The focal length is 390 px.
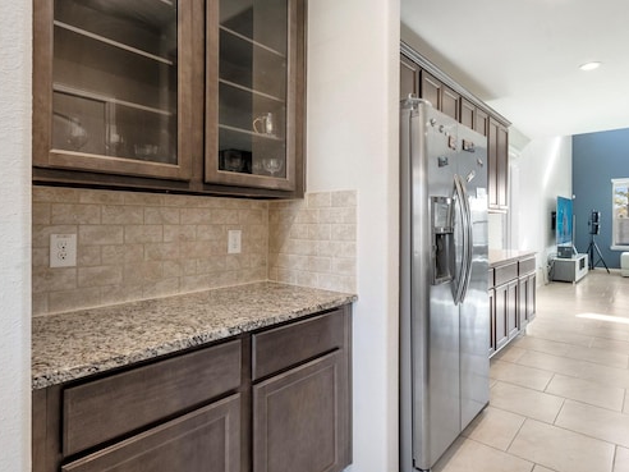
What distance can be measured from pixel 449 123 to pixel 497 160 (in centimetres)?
259

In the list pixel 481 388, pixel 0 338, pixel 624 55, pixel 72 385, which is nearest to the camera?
pixel 0 338

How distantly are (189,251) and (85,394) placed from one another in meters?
0.89

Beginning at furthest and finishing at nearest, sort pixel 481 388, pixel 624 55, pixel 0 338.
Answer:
1. pixel 624 55
2. pixel 481 388
3. pixel 0 338

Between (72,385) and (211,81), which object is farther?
(211,81)

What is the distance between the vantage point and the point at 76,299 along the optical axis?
156 cm

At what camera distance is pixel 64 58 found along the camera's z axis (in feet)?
4.26

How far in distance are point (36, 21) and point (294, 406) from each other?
151cm

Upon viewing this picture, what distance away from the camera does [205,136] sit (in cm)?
155

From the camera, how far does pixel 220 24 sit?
1.59m

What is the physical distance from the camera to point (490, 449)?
2.06 meters

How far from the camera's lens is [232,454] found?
136 centimetres

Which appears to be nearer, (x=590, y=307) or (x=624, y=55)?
(x=624, y=55)

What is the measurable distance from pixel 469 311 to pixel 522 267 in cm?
196

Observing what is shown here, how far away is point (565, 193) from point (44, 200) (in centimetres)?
1037

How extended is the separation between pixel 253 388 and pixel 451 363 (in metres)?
1.10

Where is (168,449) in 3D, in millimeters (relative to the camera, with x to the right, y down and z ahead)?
(-424, 627, 1216)

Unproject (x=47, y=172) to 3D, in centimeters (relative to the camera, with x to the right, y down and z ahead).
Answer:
(-79, -19, 124)

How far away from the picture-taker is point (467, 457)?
2.01 metres

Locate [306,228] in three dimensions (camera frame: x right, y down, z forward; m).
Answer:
(-0.04, -0.04, 2.01)

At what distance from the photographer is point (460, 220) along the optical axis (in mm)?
1918

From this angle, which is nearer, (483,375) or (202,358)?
(202,358)

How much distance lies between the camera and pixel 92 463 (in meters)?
1.08
